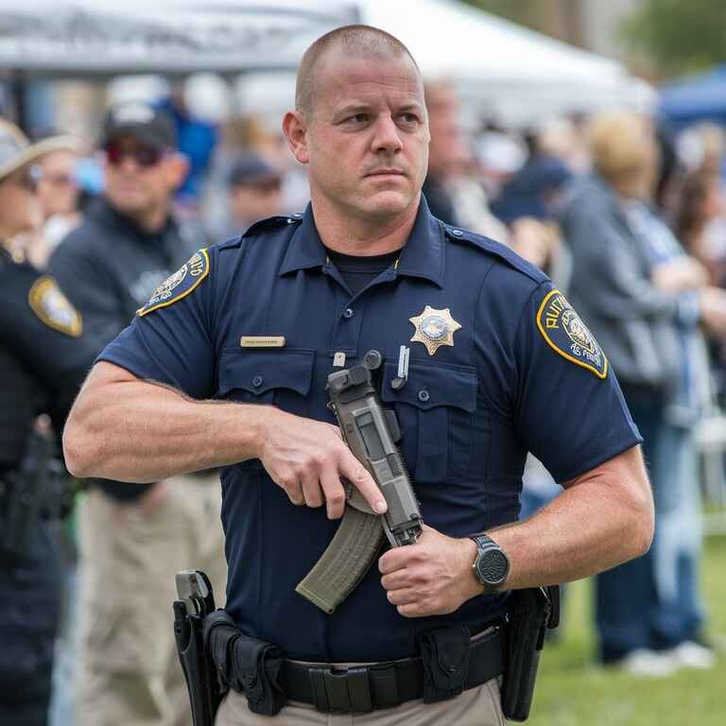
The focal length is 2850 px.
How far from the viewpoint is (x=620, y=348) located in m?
12.8

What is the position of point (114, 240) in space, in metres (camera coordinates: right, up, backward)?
(-0.93, 0.46, -10.72)

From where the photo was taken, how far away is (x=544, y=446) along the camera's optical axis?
5.53 meters

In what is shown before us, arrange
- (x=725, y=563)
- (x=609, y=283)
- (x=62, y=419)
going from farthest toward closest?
(x=725, y=563), (x=609, y=283), (x=62, y=419)

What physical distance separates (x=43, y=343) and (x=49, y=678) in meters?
1.04

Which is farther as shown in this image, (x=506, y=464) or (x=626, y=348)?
(x=626, y=348)

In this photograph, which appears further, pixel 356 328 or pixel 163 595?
pixel 163 595

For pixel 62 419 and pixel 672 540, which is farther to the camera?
pixel 672 540

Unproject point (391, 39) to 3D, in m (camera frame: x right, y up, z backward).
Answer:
(0.06, 0.65, -5.76)

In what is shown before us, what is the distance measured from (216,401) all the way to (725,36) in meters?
61.8

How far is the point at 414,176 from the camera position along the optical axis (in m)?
5.64

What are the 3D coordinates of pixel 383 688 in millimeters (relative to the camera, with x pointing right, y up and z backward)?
(39, -628, -5488)

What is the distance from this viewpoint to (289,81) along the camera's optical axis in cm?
2637

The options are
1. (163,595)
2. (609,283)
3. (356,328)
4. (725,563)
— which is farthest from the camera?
(725,563)

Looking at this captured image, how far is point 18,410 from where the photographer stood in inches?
328

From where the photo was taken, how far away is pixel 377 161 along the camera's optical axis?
5578 millimetres

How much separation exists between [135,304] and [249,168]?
4.29 m

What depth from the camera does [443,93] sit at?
39.2ft

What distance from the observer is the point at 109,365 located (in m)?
5.68

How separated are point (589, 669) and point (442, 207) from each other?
299 centimetres

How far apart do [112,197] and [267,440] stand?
5.77 metres

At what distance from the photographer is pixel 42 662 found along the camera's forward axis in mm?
8461

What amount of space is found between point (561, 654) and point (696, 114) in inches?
915
